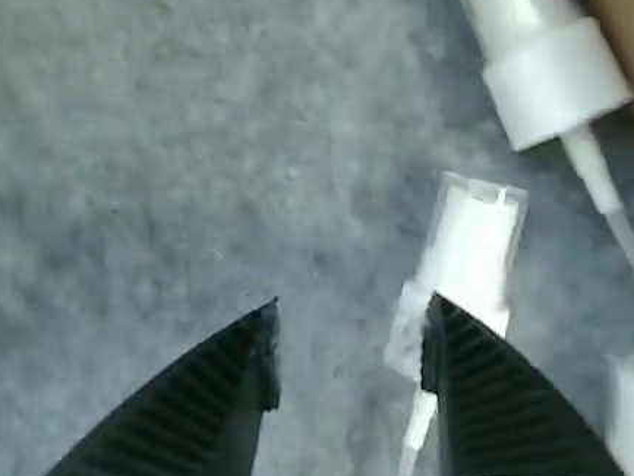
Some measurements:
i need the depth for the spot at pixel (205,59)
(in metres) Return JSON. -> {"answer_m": 0.135}
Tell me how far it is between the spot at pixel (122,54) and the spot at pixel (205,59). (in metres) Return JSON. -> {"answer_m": 0.018}
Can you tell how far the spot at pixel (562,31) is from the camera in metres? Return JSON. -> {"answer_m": 0.106}
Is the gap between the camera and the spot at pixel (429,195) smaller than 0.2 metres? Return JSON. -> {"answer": true}
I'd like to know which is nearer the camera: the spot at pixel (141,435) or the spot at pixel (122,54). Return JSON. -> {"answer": "spot at pixel (141,435)"}
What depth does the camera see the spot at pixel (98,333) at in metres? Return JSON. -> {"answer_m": 0.153}
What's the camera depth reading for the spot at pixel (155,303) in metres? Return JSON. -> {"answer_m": 0.149}
